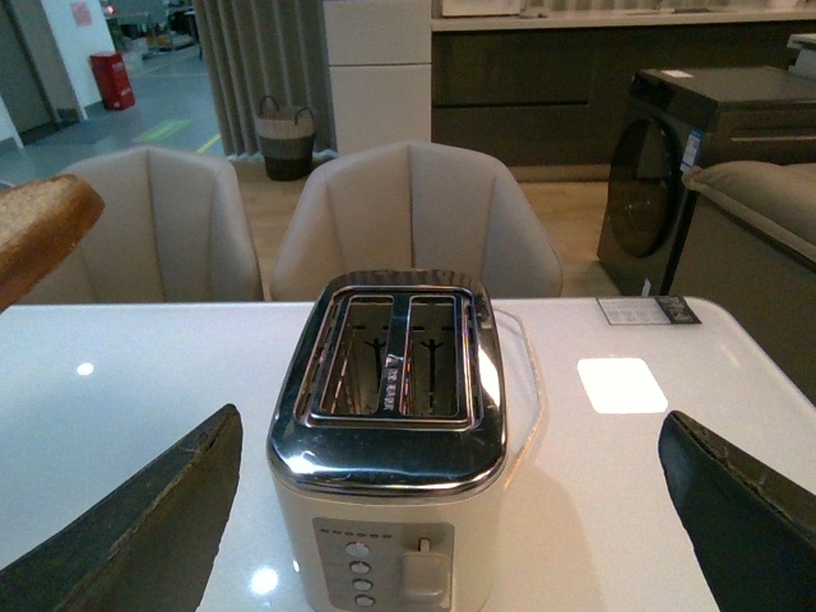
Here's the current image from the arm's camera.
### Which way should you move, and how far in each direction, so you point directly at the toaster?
21 millimeters left; 148 millimeters down

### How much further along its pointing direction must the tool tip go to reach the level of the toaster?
147 millimeters

